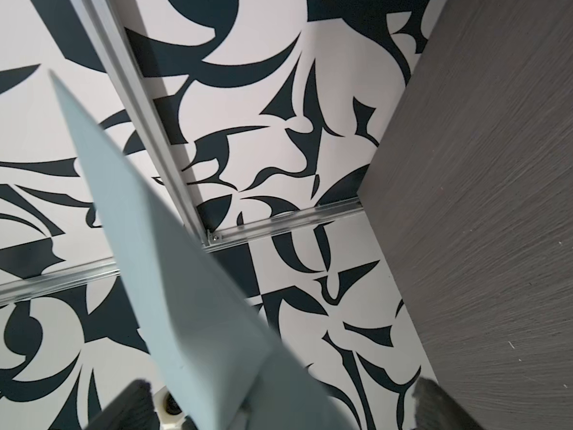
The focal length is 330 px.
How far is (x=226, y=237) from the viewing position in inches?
31.25

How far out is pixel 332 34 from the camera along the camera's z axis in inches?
16.93

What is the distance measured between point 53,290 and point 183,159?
0.484 m

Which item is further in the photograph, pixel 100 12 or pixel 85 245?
pixel 85 245

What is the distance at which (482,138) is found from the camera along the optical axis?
0.395 m

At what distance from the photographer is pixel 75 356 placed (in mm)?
698

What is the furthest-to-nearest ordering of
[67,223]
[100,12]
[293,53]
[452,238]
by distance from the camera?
[67,223] > [452,238] > [293,53] > [100,12]

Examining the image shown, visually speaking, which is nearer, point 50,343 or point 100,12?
point 100,12

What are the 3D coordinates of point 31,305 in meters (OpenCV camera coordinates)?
(-0.579, 0.191, 0.744)

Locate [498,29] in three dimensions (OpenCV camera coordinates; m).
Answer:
(0.227, -0.185, 0.343)

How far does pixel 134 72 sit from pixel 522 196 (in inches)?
17.79

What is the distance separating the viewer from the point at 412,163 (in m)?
0.553

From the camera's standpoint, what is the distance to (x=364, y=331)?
72.0 cm

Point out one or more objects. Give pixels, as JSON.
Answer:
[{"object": "envelope", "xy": [183, 279]}]

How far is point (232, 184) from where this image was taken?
0.652 meters

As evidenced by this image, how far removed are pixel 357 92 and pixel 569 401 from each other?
18.04 inches

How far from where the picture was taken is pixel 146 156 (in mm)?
522

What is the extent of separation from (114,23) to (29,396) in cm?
71.5
